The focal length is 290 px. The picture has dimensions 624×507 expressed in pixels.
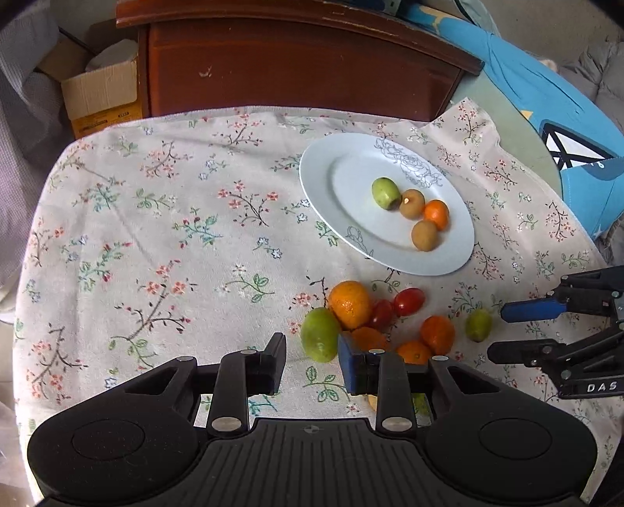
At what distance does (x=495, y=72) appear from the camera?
11.86 inches

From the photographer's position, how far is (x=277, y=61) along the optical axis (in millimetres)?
264

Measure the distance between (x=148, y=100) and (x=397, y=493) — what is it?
36.8 centimetres

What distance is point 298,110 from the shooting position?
0.331 m

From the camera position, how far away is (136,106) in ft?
1.101

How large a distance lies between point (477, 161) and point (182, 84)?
1.397 feet

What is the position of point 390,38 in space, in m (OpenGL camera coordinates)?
(0.093, 0.275, -0.255)

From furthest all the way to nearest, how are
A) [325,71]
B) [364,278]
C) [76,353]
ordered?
1. [325,71]
2. [364,278]
3. [76,353]

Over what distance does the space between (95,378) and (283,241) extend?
17.8 cm

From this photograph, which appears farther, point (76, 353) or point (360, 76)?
point (360, 76)

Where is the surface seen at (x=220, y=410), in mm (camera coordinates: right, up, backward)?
(-23, -35, -64)

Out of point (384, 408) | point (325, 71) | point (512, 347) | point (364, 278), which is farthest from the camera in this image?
point (325, 71)

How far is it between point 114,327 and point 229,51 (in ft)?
0.923

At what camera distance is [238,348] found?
181 millimetres

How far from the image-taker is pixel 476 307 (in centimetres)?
24.5

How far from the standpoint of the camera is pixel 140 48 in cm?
19.1

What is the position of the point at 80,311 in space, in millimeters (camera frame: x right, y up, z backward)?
(-167, -30, -159)

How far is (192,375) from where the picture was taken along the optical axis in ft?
0.276

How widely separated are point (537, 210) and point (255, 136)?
385 mm

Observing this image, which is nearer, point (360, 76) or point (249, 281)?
point (249, 281)

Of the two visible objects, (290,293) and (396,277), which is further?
(396,277)

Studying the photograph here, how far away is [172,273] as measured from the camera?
198mm

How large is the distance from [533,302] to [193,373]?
0.242 metres
